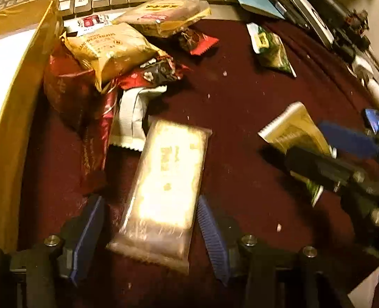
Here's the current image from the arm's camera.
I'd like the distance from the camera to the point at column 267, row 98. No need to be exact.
~18 centimetres
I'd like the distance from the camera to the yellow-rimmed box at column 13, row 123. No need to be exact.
~10 centimetres
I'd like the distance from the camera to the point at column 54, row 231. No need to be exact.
~11 centimetres
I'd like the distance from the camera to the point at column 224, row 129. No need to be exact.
~16 centimetres
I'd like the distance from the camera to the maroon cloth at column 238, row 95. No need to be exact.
~18 centimetres
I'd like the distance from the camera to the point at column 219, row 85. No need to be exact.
~18 centimetres
